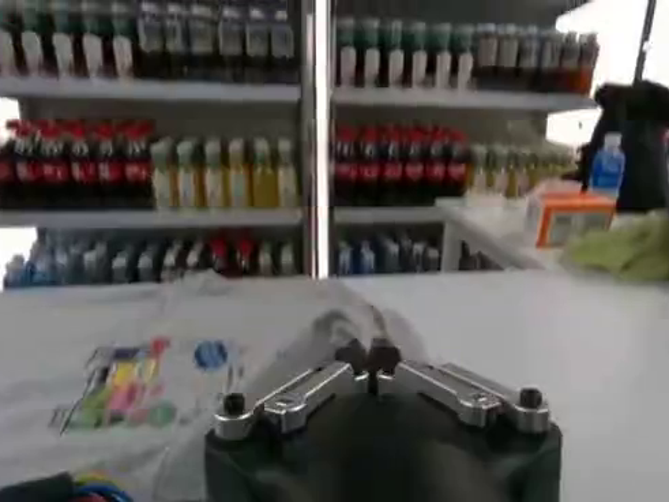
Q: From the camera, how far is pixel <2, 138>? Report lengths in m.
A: 1.30
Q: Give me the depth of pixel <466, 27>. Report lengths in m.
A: 1.37
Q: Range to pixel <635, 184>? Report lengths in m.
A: 1.16
